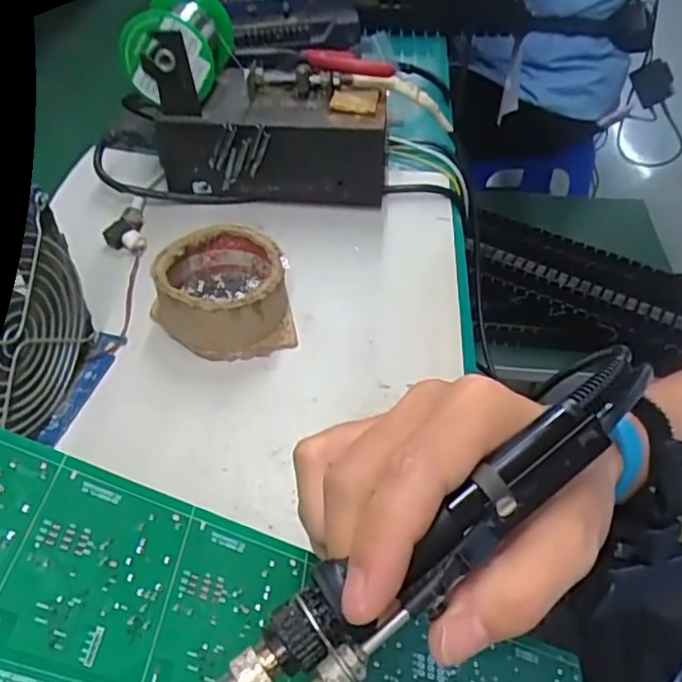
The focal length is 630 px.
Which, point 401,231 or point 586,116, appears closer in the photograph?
point 401,231

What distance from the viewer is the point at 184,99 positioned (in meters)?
0.47

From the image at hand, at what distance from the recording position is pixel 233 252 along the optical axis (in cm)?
44.8

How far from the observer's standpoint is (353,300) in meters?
0.46

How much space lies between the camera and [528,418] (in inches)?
8.59

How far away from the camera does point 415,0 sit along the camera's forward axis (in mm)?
753

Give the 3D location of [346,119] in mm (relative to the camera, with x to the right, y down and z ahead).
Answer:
(4, -166, 475)

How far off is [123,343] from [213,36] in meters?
0.26

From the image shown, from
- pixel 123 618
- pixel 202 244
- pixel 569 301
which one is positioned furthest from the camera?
pixel 569 301

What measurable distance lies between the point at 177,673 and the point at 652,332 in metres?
0.69

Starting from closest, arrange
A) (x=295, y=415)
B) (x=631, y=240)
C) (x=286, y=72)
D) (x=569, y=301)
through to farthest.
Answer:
(x=295, y=415) → (x=286, y=72) → (x=569, y=301) → (x=631, y=240)

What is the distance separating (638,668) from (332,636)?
34.3 cm

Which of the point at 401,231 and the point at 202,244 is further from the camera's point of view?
the point at 401,231

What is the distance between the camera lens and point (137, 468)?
34.7 cm

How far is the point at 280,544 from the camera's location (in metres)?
0.25

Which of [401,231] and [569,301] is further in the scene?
[569,301]

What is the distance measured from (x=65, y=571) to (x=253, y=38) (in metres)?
0.51

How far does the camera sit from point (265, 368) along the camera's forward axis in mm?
407

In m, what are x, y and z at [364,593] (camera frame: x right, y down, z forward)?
(0.006, 0.069, 0.173)

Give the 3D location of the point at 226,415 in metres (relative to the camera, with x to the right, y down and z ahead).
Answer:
(-0.068, 0.044, 0.377)

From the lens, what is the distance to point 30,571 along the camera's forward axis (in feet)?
0.65

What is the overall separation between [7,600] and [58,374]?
0.666ft

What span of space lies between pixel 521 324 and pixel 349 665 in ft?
2.18
